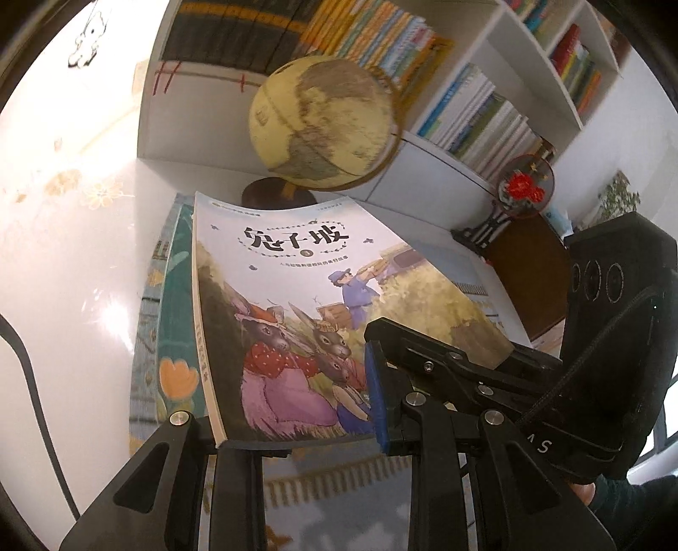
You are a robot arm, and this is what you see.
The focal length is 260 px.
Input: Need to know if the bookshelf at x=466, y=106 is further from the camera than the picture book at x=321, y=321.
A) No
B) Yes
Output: B) Yes
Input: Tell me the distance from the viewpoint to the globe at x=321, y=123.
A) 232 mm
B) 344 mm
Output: A) 232 mm
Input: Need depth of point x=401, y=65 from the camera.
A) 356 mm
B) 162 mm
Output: A) 356 mm
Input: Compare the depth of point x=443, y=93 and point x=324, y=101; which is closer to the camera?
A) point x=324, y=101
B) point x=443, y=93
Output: A) point x=324, y=101
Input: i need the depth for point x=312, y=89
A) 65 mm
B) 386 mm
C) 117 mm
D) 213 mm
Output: D) 213 mm
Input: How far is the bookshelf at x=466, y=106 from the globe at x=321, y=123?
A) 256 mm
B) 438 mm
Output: B) 438 mm
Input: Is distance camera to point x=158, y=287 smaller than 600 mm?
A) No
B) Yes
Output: B) Yes
